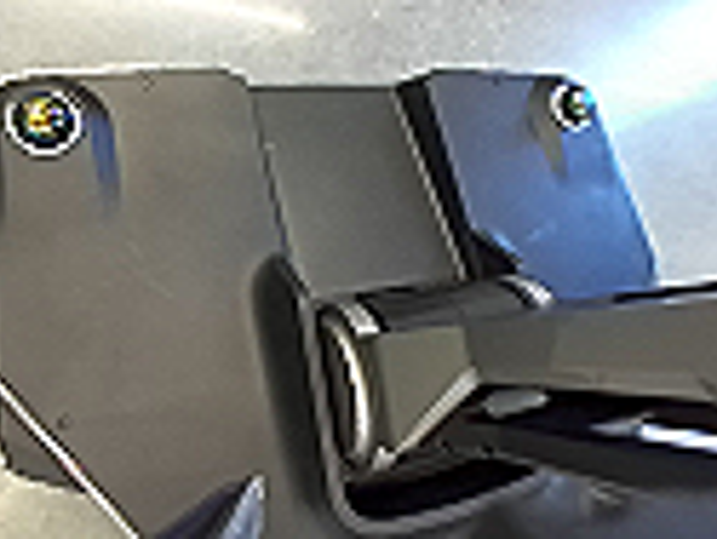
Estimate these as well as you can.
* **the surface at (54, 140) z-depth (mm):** 402
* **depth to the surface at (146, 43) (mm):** 757
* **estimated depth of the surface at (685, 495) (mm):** 212
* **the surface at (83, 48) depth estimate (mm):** 714
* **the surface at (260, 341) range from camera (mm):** 416
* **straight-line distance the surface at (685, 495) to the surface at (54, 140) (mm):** 458
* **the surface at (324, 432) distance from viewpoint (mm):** 385
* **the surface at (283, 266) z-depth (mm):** 432
